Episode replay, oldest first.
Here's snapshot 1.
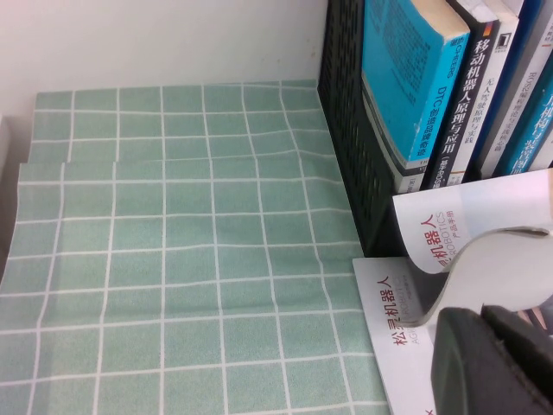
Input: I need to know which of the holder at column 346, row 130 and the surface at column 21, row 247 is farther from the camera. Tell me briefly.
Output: The holder at column 346, row 130.
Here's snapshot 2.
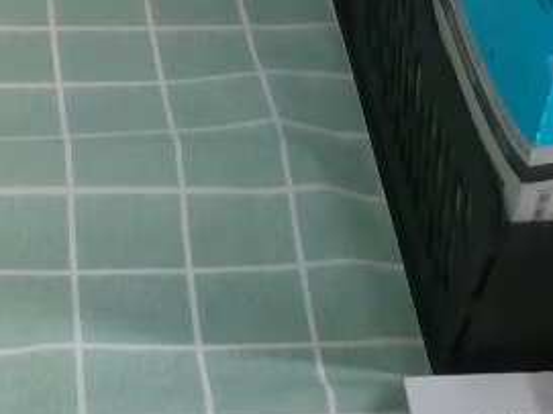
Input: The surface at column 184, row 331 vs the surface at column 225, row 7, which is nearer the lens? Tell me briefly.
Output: That's the surface at column 184, row 331.
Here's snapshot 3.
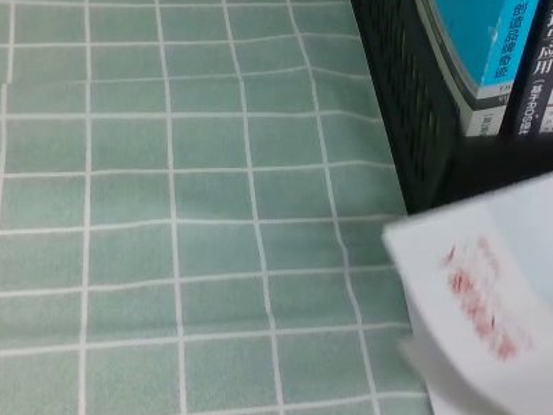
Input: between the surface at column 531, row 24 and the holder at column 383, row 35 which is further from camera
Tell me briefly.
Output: The farther one is the holder at column 383, row 35.
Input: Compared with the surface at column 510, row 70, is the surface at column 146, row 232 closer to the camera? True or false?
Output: False
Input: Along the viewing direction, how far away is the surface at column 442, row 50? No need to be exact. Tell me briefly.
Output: Roughly 45 cm from the viewpoint.
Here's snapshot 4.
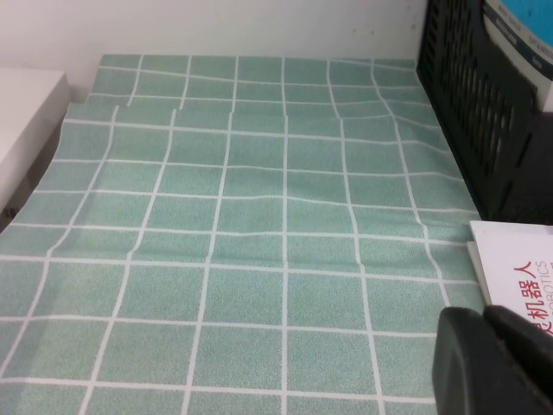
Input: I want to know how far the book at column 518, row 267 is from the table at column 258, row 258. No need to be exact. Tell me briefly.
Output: About 17 cm.
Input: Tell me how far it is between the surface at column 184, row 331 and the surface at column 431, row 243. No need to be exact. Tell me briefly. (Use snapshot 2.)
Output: Somewhere around 11 cm.
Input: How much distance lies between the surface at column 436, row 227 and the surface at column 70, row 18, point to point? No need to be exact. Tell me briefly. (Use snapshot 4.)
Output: I'd say 42 cm.
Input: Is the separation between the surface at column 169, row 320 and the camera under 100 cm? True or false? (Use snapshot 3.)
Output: True
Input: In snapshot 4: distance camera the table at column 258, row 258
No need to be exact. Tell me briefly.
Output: It's 34 cm away.
